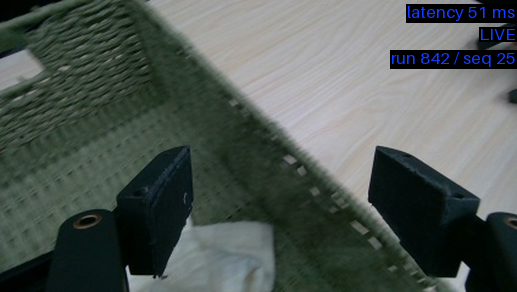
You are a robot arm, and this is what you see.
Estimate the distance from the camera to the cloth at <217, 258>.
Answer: approx. 18.6 cm
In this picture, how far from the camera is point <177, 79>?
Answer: approx. 23.6 cm
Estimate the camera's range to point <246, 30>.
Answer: approx. 37.8 cm
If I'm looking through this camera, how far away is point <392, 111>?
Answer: approx. 31.4 cm
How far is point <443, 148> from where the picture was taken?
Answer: approx. 29.2 cm
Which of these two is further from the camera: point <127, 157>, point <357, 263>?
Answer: point <127, 157>
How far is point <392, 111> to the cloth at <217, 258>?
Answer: approx. 25.8 cm
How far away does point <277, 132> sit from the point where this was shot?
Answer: approx. 15.0 cm
